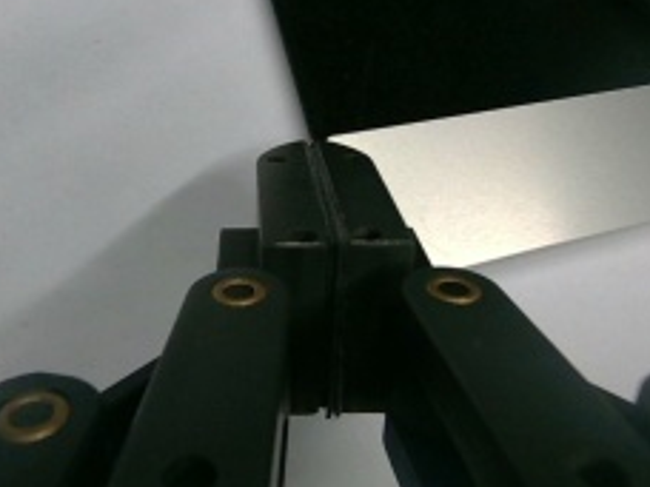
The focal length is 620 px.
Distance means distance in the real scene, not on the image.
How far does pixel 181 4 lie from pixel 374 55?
39 mm

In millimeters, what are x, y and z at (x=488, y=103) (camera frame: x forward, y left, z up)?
(133, -34, 29)

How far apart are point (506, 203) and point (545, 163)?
0.048ft

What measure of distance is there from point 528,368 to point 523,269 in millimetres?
66

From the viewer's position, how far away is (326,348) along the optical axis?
80 mm

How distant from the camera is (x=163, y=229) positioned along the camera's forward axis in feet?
0.336

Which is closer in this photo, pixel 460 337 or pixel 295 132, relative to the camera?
pixel 460 337

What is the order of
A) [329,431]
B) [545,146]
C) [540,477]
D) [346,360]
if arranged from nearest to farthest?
[540,477] < [346,360] < [329,431] < [545,146]

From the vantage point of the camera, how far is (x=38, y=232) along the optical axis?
95 millimetres

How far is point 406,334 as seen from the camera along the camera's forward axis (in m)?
0.073

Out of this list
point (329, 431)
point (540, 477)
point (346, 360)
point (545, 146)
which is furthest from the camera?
point (545, 146)

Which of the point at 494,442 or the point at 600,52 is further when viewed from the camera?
the point at 600,52

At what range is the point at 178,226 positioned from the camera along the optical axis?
0.103m

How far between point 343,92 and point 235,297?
0.177 ft

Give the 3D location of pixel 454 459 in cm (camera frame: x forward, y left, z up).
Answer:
(6.6, -1.3, -2.2)

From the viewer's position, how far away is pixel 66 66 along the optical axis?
103mm

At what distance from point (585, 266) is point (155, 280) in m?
0.086

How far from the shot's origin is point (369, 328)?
0.262 feet

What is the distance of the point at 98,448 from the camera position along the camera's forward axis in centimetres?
5.6

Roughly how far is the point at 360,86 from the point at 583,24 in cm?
6.6

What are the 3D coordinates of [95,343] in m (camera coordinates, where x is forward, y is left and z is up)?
(0.094, 0.036, -0.016)

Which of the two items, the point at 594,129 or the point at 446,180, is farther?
the point at 594,129

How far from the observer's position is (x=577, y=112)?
0.460ft
